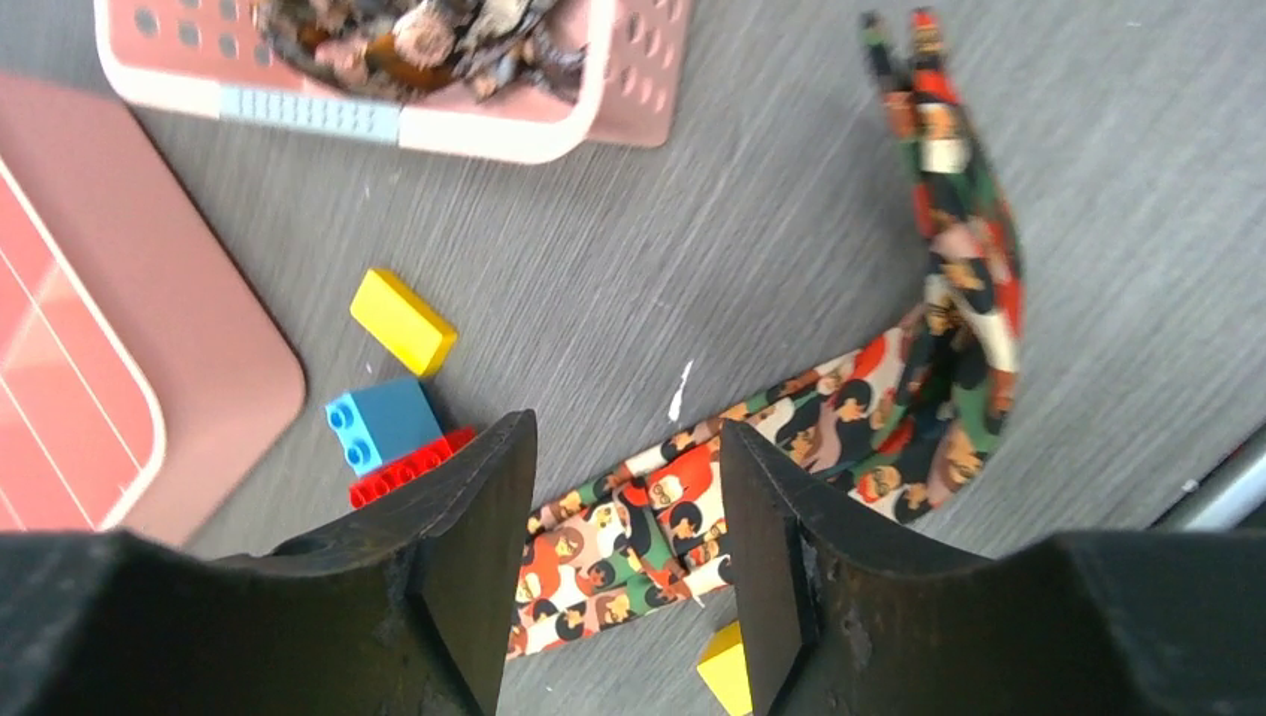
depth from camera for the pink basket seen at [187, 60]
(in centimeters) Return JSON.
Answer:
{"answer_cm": 24.5}
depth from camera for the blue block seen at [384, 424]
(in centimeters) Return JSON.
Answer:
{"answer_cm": 26.1}
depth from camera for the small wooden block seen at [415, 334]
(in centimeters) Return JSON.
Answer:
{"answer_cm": 29.0}
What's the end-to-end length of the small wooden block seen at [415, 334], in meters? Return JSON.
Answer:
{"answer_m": 0.053}
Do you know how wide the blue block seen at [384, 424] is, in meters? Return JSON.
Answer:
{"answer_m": 0.041}
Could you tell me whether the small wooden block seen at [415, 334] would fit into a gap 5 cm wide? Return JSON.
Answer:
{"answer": true}
